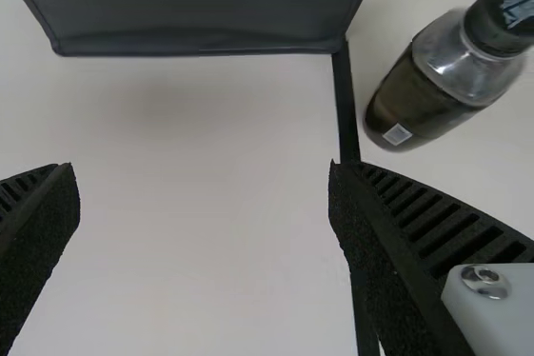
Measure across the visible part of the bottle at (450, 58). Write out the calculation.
Actual size: about 6.7 cm
Edge pixels: (429, 24), (482, 110)
Size in the image = sqrt((482 - 429)^2 + (110 - 24)^2) = 101 px
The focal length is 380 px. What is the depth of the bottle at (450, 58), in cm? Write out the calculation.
Distance = focal length * actual size / size in the image = 380 * 6.7 / 101 = 25.2 cm
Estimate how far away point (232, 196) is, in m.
0.34
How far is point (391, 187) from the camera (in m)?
0.10
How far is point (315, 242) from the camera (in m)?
0.32
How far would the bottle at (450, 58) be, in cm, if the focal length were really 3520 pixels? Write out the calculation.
Distance = focal length * actual size / size in the image = 3520 * 6.7 / 101 = 233.5 cm
